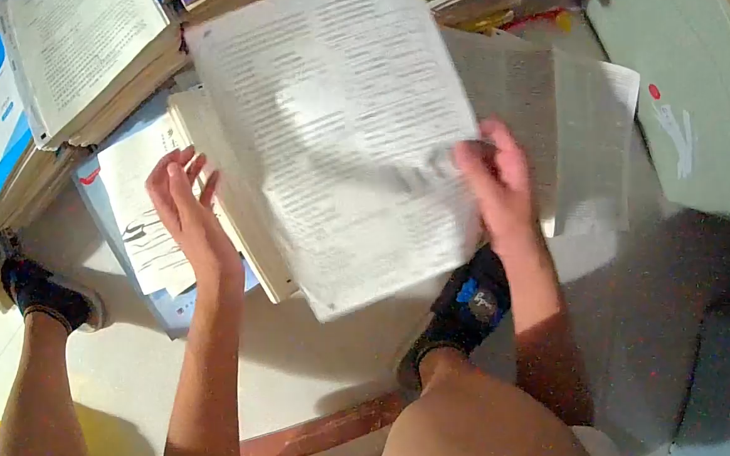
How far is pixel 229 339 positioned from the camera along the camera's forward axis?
363 mm

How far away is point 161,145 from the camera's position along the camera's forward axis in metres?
0.447

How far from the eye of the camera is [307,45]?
30.7 centimetres

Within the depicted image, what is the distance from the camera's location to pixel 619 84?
0.543m

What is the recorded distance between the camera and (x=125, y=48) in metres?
0.315

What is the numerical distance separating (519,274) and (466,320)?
169mm

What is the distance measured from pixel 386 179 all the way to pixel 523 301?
0.195 metres

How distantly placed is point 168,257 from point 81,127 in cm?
21.2

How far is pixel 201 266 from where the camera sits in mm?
342

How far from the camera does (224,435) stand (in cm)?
33.4

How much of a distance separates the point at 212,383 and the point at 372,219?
8.87 inches

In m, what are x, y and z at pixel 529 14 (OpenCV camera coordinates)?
(0.267, -0.352, 0.518)

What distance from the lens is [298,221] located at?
33.8 centimetres

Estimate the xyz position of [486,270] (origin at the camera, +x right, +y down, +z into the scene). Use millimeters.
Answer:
(177, 61, 541)

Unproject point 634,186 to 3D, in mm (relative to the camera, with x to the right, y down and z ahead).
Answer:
(501, -82, 587)

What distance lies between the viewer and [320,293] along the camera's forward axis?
35.8 cm
